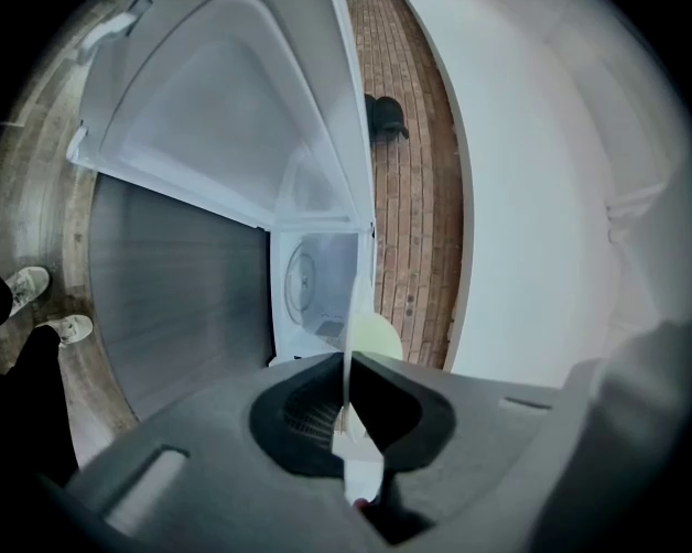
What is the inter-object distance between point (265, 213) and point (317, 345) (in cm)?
33.6

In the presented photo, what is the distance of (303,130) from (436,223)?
829mm

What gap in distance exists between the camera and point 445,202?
718 mm

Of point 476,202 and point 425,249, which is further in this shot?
point 425,249

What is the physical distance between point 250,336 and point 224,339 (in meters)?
0.07

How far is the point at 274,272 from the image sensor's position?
37.7cm

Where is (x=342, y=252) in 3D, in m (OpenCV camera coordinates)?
(-0.014, -0.085, 0.591)

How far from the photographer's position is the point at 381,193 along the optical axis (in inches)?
30.48

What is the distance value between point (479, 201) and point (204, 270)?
943mm

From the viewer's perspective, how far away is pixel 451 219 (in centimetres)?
72.3

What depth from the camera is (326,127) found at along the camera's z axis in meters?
0.08

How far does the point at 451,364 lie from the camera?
0.69m

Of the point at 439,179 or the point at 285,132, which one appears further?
the point at 439,179

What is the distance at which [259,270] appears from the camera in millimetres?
367

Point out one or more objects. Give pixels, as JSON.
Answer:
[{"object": "plate", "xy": [377, 338]}]

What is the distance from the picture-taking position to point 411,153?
0.72 metres

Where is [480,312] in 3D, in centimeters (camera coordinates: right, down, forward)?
(61.3, 16.5, 62.4)

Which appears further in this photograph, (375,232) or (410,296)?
(410,296)
